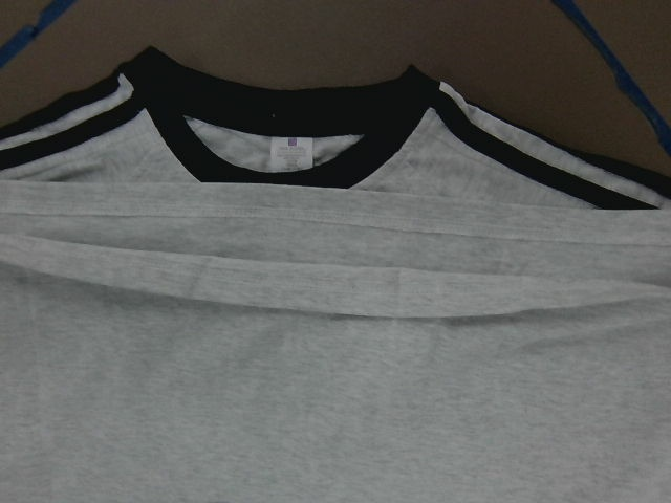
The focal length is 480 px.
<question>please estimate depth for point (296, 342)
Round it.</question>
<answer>~31 cm</answer>
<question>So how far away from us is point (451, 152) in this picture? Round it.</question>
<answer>~30 cm</answer>
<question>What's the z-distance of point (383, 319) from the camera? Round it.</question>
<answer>~30 cm</answer>
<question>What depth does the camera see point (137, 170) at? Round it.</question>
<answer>~31 cm</answer>
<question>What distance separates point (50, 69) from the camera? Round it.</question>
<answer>~31 cm</answer>
